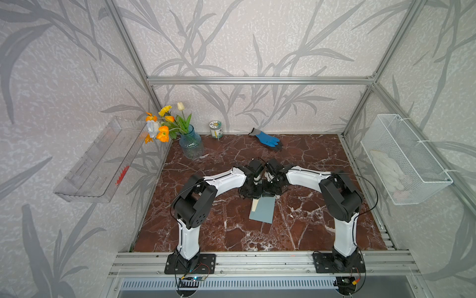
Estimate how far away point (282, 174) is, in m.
0.72
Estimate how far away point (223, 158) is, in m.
1.11
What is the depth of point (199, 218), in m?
0.50
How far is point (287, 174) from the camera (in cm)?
70.2
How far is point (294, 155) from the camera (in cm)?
112.2
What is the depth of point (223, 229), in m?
0.84
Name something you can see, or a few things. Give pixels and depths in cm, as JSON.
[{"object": "small green white can", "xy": [216, 130], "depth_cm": 115.8}, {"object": "glass vase", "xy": [191, 143], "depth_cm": 101.8}, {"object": "blue grey work glove", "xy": [264, 138], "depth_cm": 117.6}]
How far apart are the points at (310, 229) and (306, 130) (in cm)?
66.4
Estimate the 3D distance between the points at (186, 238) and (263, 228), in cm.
39.2
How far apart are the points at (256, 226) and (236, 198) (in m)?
0.17
